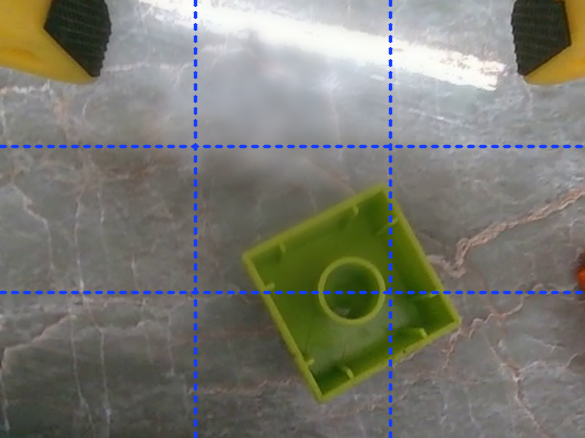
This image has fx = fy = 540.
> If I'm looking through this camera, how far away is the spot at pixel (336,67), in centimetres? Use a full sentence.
Looking through the camera, the spot at pixel (336,67) is about 13.6 cm away.
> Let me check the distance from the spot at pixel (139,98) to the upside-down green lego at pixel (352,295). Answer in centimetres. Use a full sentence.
A straight line from the spot at pixel (139,98) to the upside-down green lego at pixel (352,295) would be 7.0 cm long.
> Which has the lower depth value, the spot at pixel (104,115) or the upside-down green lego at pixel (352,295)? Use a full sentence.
Out of the spot at pixel (104,115) and the upside-down green lego at pixel (352,295), closest to the camera is the upside-down green lego at pixel (352,295).
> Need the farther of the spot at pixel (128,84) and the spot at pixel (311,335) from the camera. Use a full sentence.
Of the spot at pixel (128,84) and the spot at pixel (311,335), the camera is farther from the spot at pixel (128,84).
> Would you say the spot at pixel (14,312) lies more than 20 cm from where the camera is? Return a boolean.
false
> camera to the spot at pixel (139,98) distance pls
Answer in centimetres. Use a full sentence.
The distance from the camera to the spot at pixel (139,98) is 13.2 cm.
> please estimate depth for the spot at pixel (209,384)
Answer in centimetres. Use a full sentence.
The camera's distance to the spot at pixel (209,384) comes out to 11.9 cm.
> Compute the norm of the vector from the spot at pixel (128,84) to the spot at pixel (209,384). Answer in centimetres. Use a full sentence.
Going straight from the spot at pixel (128,84) to the spot at pixel (209,384) covers 7.4 cm.
